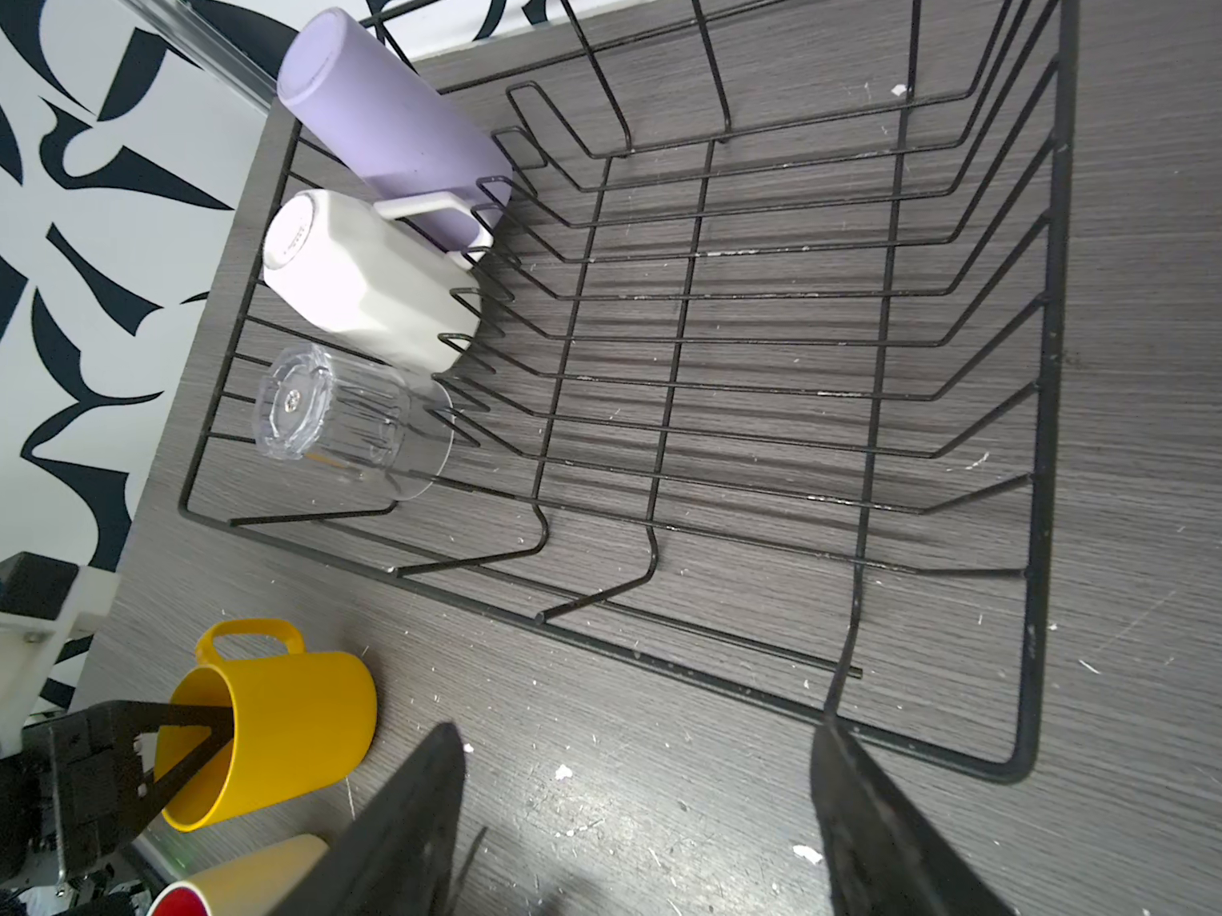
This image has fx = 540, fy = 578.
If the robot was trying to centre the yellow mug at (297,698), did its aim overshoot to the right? yes
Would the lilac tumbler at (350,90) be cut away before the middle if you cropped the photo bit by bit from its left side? yes
